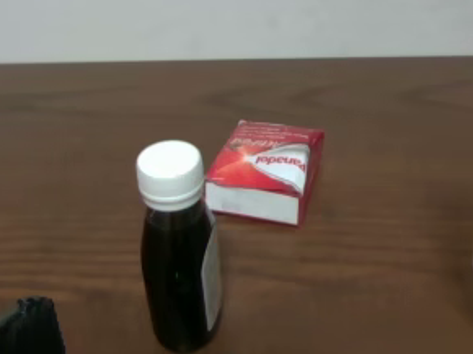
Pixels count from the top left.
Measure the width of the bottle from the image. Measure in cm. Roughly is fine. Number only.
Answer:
4
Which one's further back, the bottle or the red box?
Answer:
red box
